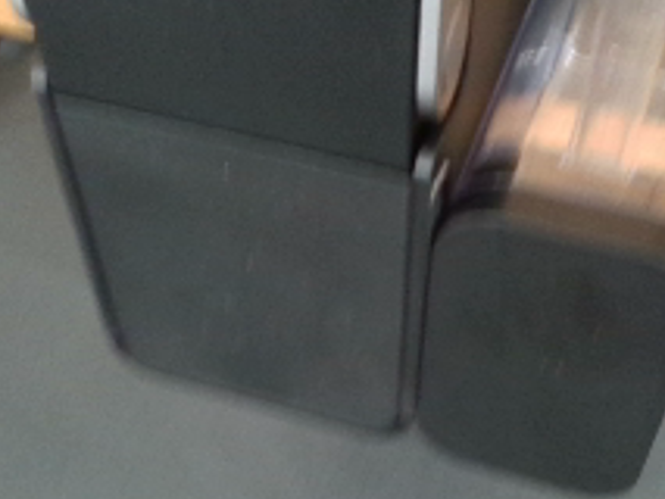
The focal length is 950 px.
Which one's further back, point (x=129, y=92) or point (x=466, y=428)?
Point (x=466, y=428)

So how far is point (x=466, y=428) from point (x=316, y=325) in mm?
64 mm

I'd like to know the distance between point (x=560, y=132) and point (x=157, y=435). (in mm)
268 mm

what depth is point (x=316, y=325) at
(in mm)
316 mm

